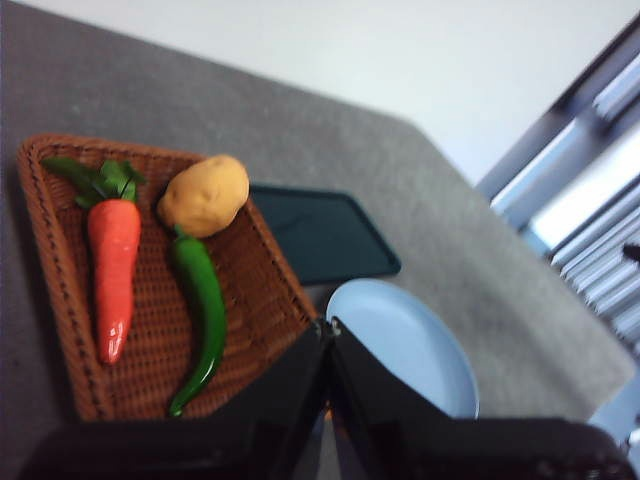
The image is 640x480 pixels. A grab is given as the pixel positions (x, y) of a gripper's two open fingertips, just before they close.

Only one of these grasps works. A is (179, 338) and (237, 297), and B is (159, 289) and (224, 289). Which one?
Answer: B

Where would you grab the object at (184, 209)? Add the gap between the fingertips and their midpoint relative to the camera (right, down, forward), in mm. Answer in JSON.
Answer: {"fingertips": [[144, 256], [222, 275]], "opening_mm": 72, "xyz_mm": [-130, 24, 416]}

